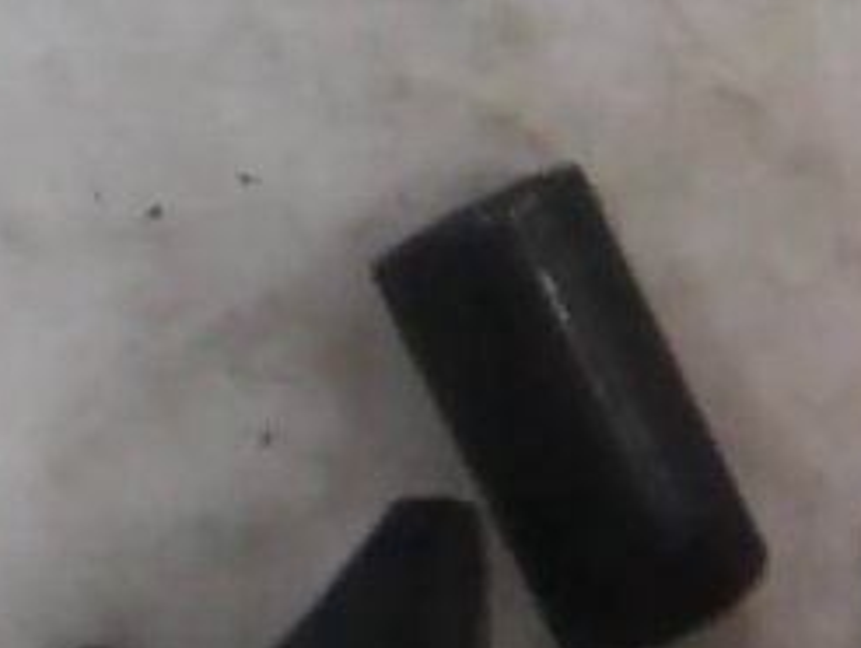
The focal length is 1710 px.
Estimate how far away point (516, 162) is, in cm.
13.7
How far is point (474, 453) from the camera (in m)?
0.13
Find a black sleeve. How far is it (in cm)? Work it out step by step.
Position in the image: (572, 404)
Endpoints: (469, 207), (678, 635)
Size in pixels = sqrt((678 - 469)^2 + (635 - 207)^2) = 476 px
Physical size ≈ 3.5 cm
Distance from the camera = focal length * physical size / size in pixels = 1710 * 3.5 / 476 = 12.6 cm
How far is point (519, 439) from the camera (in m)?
0.12
